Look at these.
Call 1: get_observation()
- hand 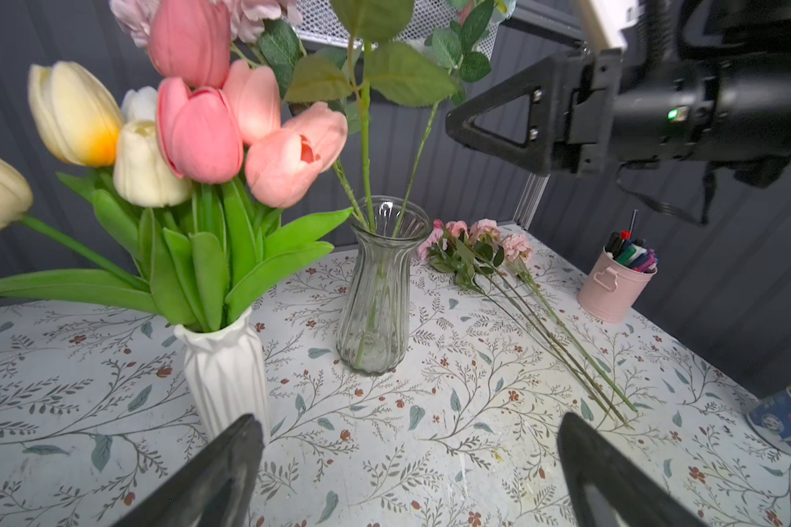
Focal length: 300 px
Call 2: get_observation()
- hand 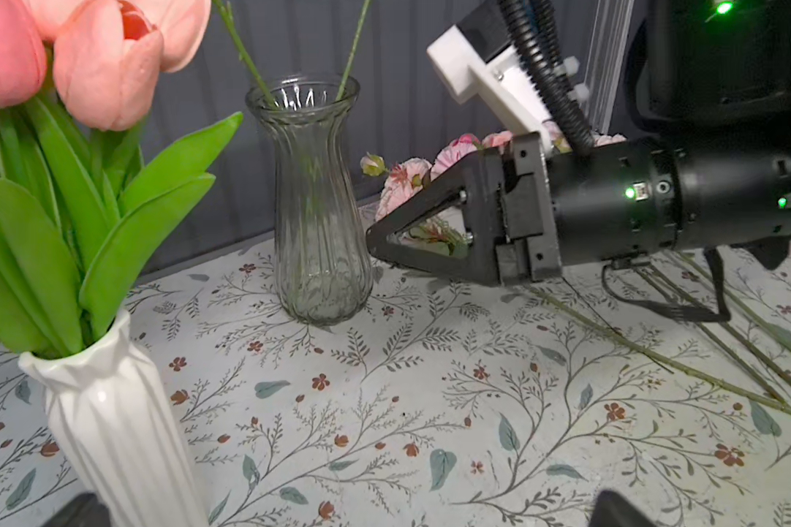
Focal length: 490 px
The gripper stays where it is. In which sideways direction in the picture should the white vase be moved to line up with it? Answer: right
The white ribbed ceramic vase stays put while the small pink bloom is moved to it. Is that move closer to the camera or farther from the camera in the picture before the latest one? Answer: farther
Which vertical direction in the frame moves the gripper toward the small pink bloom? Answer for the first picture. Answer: up
